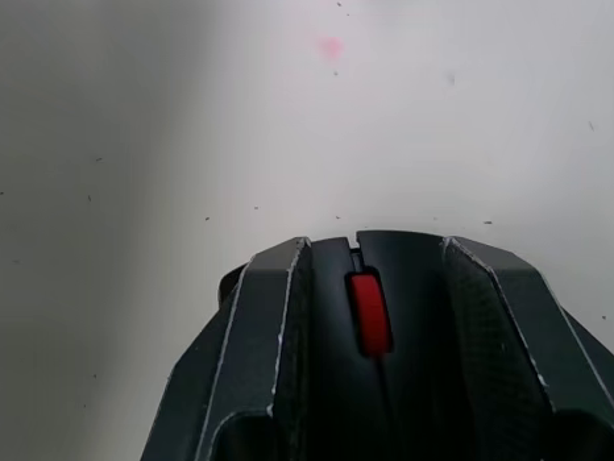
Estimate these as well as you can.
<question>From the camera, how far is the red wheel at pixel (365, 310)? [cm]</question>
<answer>About 9.1 cm.</answer>
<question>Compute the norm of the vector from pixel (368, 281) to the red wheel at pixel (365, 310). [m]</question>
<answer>About 0.006 m apart.</answer>
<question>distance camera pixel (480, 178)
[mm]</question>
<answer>Roughly 122 mm from the viewpoint.</answer>
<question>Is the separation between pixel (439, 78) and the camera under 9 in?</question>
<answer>Yes.</answer>
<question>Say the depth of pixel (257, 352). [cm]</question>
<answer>Its depth is about 6.4 cm.</answer>
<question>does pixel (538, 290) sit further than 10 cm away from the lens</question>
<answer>No.</answer>
